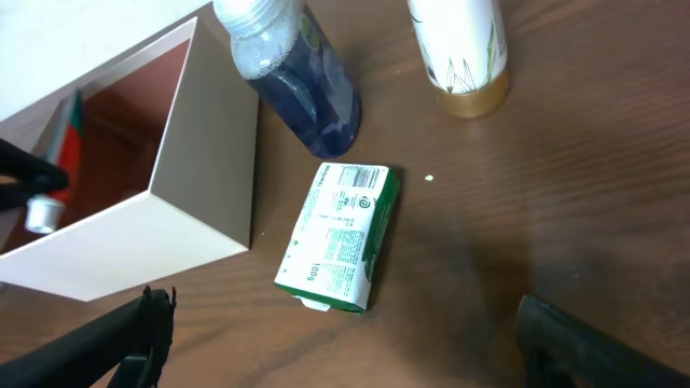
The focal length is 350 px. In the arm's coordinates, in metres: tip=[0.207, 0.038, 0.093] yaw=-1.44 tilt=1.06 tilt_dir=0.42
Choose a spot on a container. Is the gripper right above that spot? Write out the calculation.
Container: at (288, 65)
Spot straight below the gripper: (439, 364)
Error right in the picture ~ -0.049 m
Error up in the picture ~ 0.161 m
Picture right, in the arm's axes = (cos(yaw), sin(yaw)) = (cos(-1.44), sin(-1.44)) = (0.130, -0.991)
Picture up, in the arm's axes = (-sin(yaw), cos(yaw)) = (0.991, 0.130)
Move = error right * picture right + error up * picture up = -0.049 * (0.130, -0.991) + 0.161 * (0.991, 0.130) = (0.153, 0.069) m
Target = tip + move = (0.207, 0.038) + (0.153, 0.069) = (0.360, 0.107) m
Length of the move = sqrt(0.153**2 + 0.069**2) = 0.168 m
Lined up (within 0.02 m)? 0.168 >= 0.02, so no
